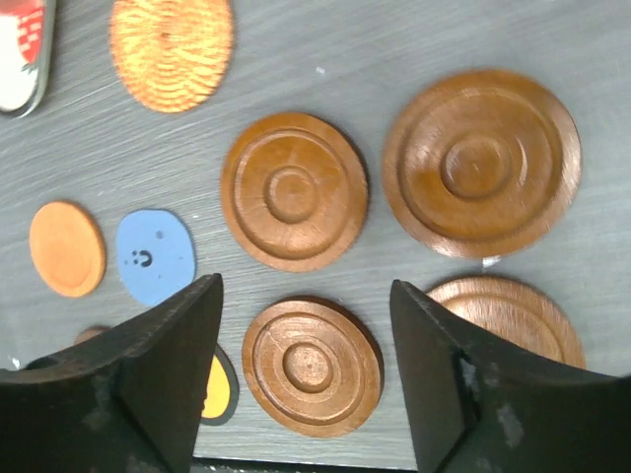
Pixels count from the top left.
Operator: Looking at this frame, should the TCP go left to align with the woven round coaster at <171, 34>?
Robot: Yes
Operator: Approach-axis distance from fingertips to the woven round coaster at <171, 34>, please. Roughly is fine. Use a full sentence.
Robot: The woven round coaster at <171, 34> lies ahead of the gripper tips, along the gripper axis, by 23 cm.
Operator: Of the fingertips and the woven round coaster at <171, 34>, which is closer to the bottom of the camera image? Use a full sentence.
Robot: The fingertips are nearer the bottom of the camera image than the woven round coaster at <171, 34>.
